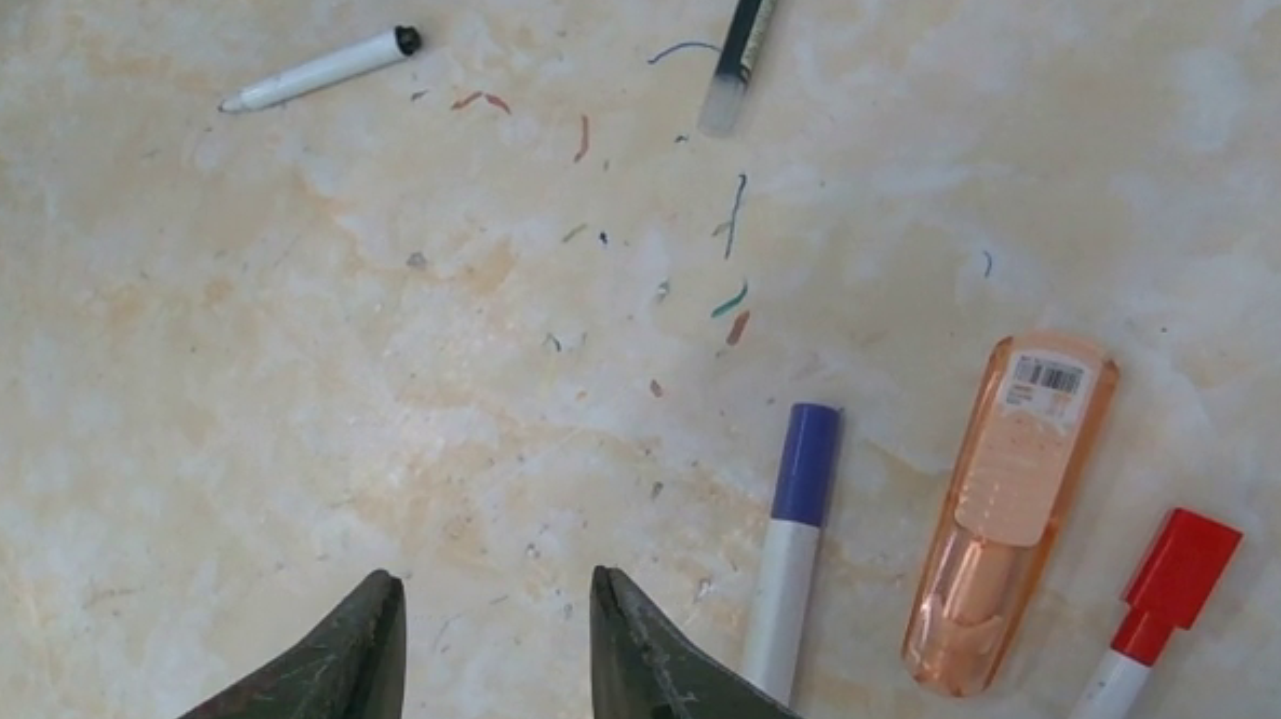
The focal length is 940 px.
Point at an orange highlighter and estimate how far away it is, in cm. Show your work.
Location: (1046, 391)
Endpoints: (941, 692), (1066, 335)
Apparent size = √((1066 - 941)² + (692 - 335)²) = 378 px
Physical size ≈ 8.6 cm
Depth = focal length · physical size / apparent size = 940 · 8.6 / 378 = 21.4 cm
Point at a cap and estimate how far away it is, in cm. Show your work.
Location: (1193, 545)
Endpoints: (1132, 657), (1210, 518)
Apparent size = √((1210 - 1132)² + (657 - 518)²) = 159 px
Physical size ≈ 3.4 cm
Depth = focal length · physical size / apparent size = 940 · 3.4 / 159 = 20.1 cm
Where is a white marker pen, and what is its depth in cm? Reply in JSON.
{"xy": [392, 46], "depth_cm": 31.0}
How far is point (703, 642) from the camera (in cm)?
24.9
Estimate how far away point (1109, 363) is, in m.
0.206
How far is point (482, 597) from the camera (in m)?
0.279
